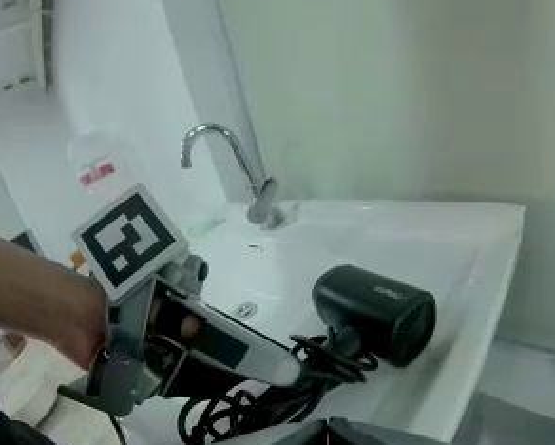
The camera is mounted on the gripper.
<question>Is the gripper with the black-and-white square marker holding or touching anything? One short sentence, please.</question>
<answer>Its pale jaw is right beside a bundle of black cord, but it's not clear whether it is gripping it.</answer>
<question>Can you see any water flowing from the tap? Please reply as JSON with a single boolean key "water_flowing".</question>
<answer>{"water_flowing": false}</answer>
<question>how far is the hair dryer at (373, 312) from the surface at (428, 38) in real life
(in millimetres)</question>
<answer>484 mm</answer>
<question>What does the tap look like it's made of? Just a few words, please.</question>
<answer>Shiny, chrome-like metal</answer>
